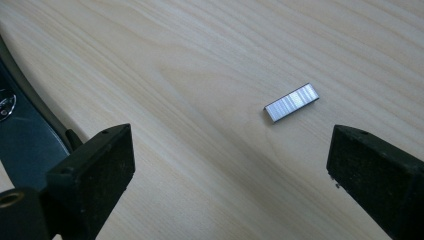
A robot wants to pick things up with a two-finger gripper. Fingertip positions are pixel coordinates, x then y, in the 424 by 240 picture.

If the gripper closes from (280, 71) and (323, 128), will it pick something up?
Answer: Yes

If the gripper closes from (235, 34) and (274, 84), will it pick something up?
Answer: No

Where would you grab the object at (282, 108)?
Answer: [[276, 84], [302, 127]]

